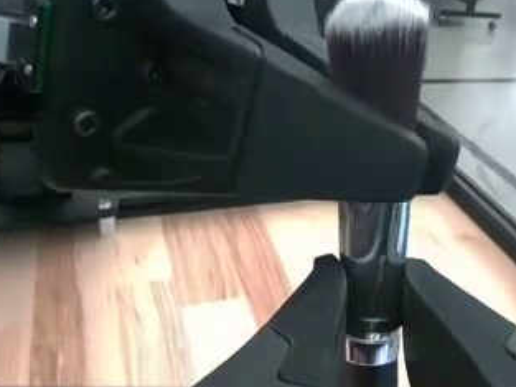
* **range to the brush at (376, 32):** 3 in.
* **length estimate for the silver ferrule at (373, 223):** 1 in.
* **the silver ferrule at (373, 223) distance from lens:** 4 in.
